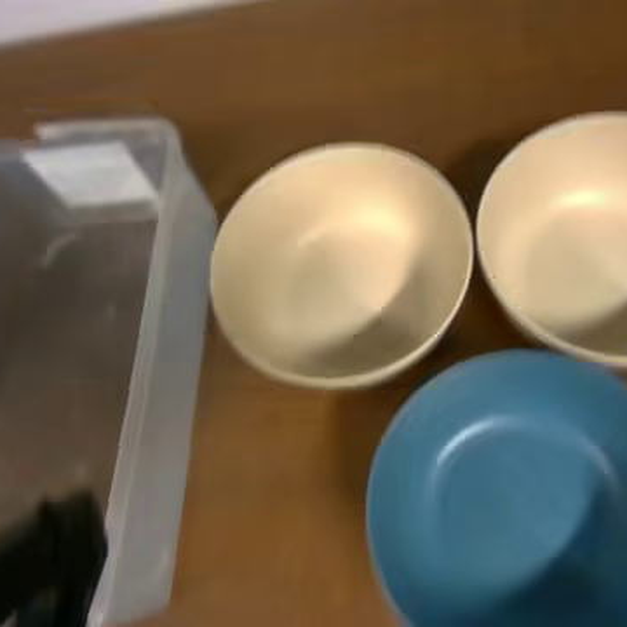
remaining fingertip advance to the round blue plastic bowl at (523, 479)? -> 206 mm
left/right distance from the fingertips to the round blue plastic bowl at (523, 479) -> right by 91 mm
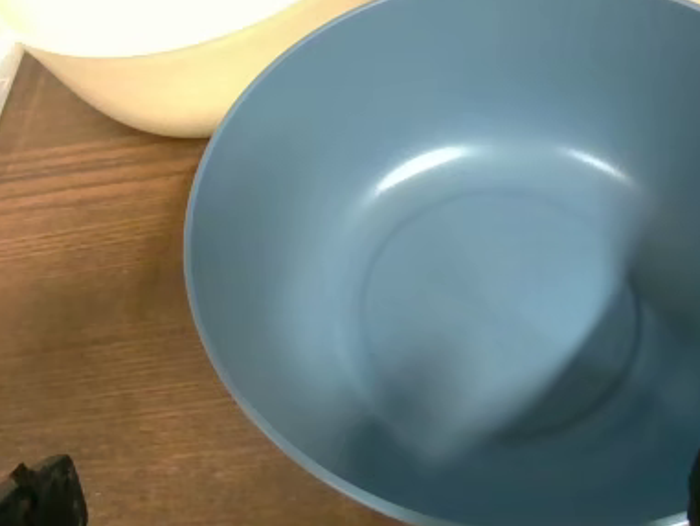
remaining fingertip advance to the blue bowl at (541, 256)? -> 125 mm
left/right distance from the fingertips to the blue bowl at (541, 256) -> right by 61 mm
